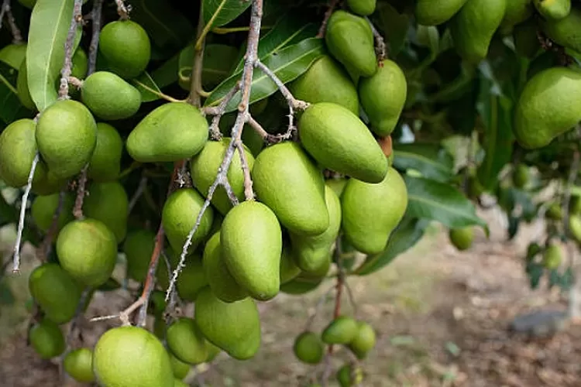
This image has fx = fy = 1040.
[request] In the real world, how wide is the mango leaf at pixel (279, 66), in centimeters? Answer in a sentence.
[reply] A gripper closing on the mango leaf at pixel (279, 66) needs an opening of about 3.7cm.
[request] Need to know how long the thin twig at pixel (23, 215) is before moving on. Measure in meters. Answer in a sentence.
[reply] The longest visible dimension of the thin twig at pixel (23, 215) is 0.116m.
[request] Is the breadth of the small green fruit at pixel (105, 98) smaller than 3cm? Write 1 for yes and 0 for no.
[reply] 0
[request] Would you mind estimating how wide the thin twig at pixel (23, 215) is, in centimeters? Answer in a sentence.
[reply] The thin twig at pixel (23, 215) is approximately 0.5cm in width.
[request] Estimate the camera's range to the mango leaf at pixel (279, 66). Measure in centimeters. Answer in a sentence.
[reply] The distance from the camera to the mango leaf at pixel (279, 66) is 116.5cm.
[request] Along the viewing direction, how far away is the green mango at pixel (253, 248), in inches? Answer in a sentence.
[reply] Along the camera's viewing axis, the green mango at pixel (253, 248) is 38.0in out.
